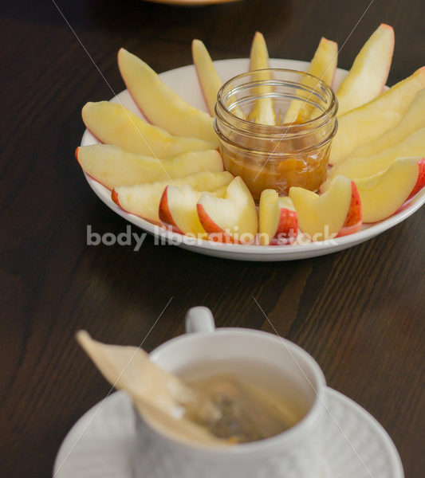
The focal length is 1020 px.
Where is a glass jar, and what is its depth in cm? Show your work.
Pixel: (281, 139)
Edges: (253, 72), (301, 186)
Size in the image = sqrt((301 - 253)^2 + (186 - 72)^2) = 124 px
Actual size: about 6.7 cm
Depth = focal length * actual size / size in the image = 1020 * 6.7 / 124 = 55.1 cm
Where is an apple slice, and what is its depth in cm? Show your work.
Pixel: (141, 165)
Edges: (80, 165), (222, 166)
Size in the image = sqrt((222 - 80)^2 + (166 - 165)^2) = 142 px
Actual size: about 7.6 cm
Depth = focal length * actual size / size in the image = 1020 * 7.6 / 142 = 54.6 cm
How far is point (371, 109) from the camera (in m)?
0.580
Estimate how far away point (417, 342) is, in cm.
47.5
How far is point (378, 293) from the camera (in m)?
0.501
